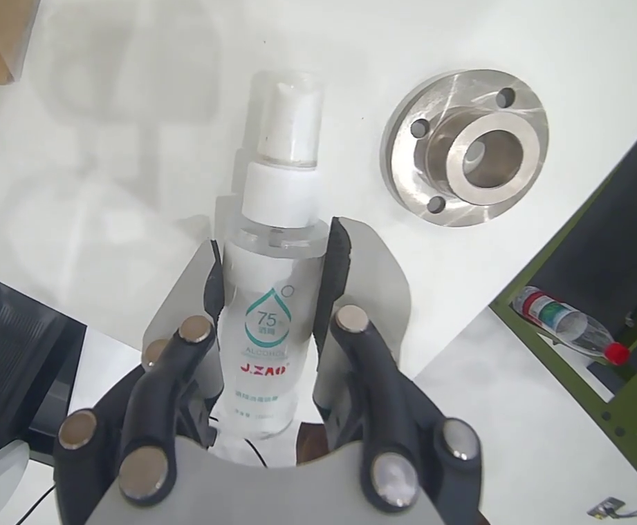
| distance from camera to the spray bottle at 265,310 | 0.114 metres. |
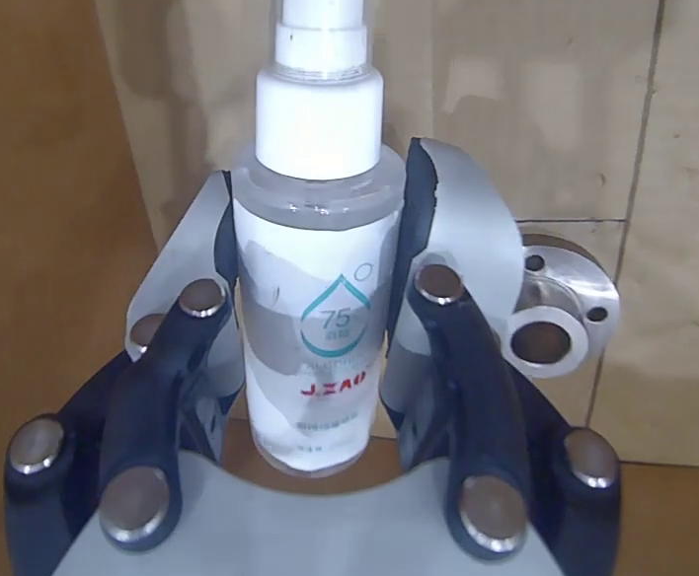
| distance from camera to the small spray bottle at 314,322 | 0.114 metres. |
